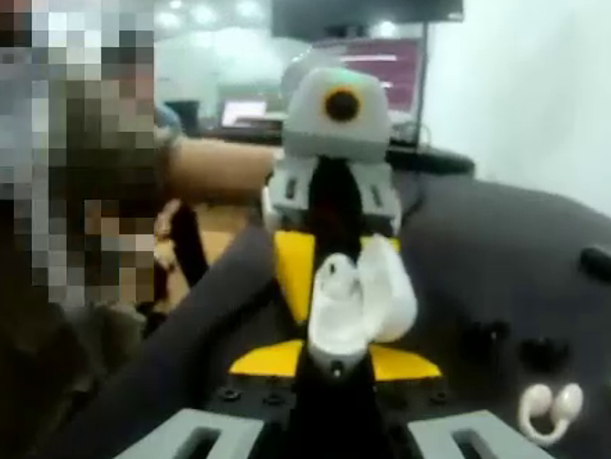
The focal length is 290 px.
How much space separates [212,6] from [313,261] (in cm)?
304.5

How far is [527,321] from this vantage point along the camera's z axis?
0.131m

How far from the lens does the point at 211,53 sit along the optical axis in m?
2.287

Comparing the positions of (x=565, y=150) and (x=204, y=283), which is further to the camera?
(x=565, y=150)

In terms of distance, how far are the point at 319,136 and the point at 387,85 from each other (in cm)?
57.7

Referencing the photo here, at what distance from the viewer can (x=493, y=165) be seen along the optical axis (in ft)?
3.313

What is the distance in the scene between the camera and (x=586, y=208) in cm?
44.9

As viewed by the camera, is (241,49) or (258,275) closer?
(258,275)

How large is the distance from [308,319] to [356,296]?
24 millimetres

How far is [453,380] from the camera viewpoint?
101mm

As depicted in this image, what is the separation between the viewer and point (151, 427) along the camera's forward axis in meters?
0.076

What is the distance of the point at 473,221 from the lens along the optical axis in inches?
12.29

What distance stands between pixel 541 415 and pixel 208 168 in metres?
0.344

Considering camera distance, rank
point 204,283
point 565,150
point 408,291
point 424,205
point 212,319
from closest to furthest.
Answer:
point 408,291 < point 212,319 < point 204,283 < point 424,205 < point 565,150

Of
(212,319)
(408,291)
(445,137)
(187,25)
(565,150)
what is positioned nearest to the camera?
(408,291)

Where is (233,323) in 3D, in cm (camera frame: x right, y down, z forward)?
(-3.7, 4.7, 14.0)

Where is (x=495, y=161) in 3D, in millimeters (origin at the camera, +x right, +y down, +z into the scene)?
(769, -270, 994)

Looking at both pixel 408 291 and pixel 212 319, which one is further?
pixel 212 319

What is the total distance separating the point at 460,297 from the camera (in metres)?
0.163

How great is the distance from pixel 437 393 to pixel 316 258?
8.9cm

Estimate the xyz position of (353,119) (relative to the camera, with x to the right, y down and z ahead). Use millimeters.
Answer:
(32, -73, 186)

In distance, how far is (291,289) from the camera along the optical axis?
13.1 centimetres

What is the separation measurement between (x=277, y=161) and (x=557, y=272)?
25.4cm
